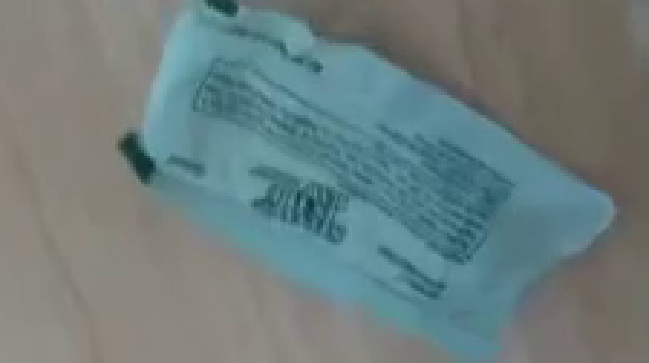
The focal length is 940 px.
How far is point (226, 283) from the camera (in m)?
0.140
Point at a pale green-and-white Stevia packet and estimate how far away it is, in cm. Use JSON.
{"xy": [312, 151], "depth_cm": 12.3}
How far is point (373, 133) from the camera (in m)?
0.121
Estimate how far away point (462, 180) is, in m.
0.122
